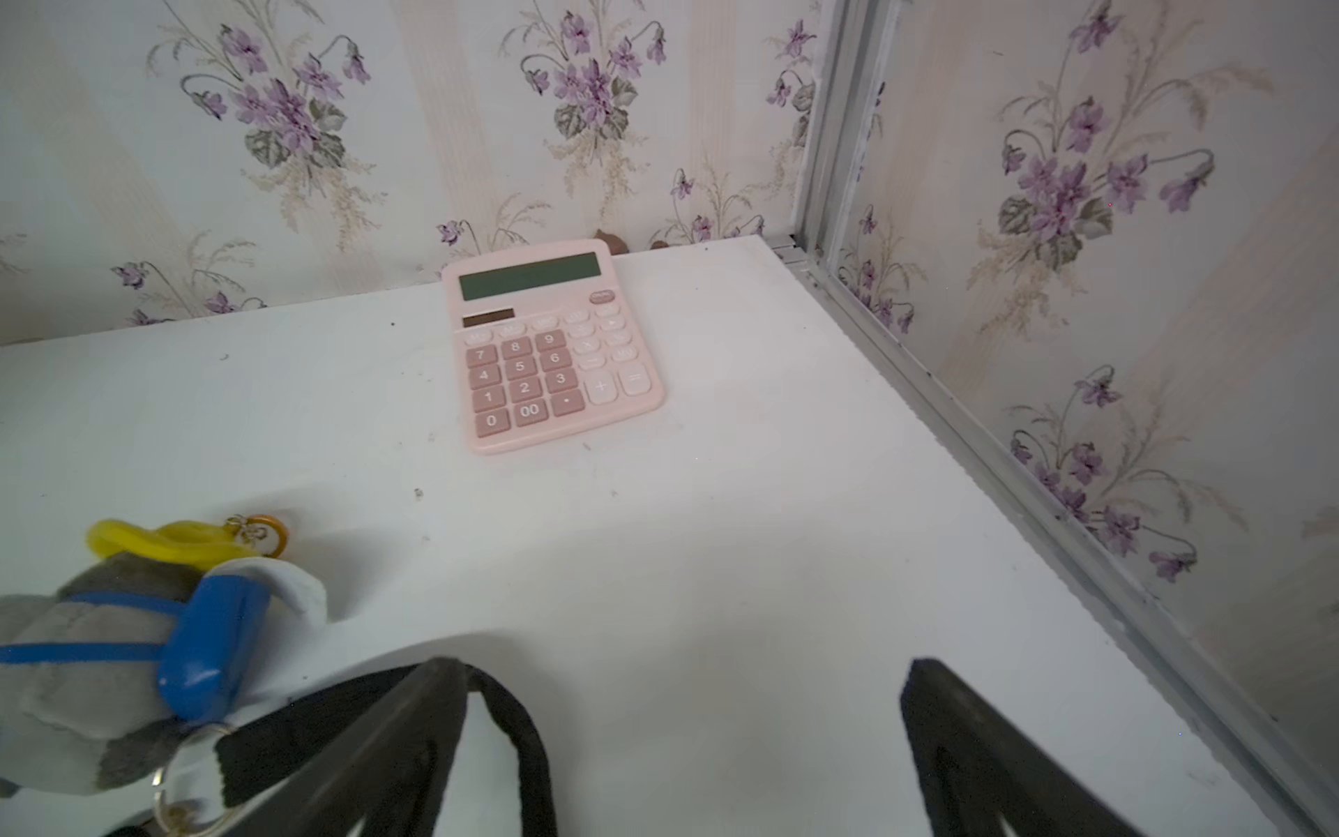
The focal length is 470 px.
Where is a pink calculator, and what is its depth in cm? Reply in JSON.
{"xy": [555, 370], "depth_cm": 29.5}
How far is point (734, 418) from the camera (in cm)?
28.8
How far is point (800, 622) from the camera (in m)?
0.206
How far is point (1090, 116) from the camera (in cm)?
27.2
